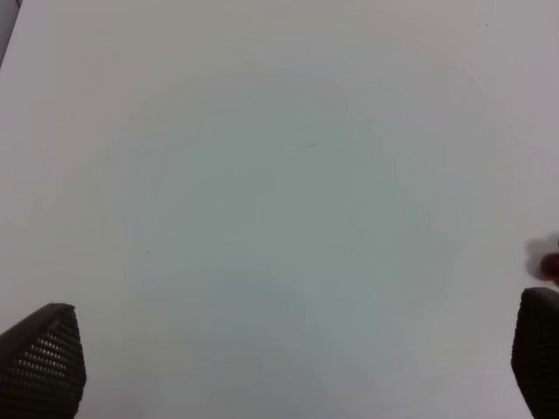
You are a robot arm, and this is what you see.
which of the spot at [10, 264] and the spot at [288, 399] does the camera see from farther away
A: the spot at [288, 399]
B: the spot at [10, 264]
B
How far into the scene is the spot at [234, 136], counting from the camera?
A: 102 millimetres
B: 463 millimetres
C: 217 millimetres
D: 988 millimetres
B
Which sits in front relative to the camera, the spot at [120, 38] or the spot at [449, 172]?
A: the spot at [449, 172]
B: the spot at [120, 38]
A
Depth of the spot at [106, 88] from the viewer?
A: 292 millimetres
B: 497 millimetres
B
